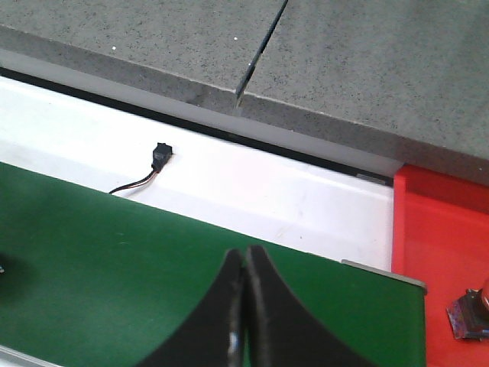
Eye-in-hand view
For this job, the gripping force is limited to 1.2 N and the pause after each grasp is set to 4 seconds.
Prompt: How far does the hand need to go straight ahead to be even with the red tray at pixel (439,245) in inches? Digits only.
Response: 11.7

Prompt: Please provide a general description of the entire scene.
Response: A dark gripper extends over a flat green surface that lies on a white area. A small black connector with short wires rests near the upper edge of the green surface, and a red tray holding a dark, blocky item stands to the right. Grey, speckled slabs with a gap between them run across the top of the view.

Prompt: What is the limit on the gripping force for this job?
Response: 1.2 N

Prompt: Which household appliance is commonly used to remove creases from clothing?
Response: An iron

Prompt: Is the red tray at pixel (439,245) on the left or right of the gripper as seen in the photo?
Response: right

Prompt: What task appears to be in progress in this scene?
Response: Possibly handling or sorting small parts

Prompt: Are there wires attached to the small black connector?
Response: Yes, short wires are attached.

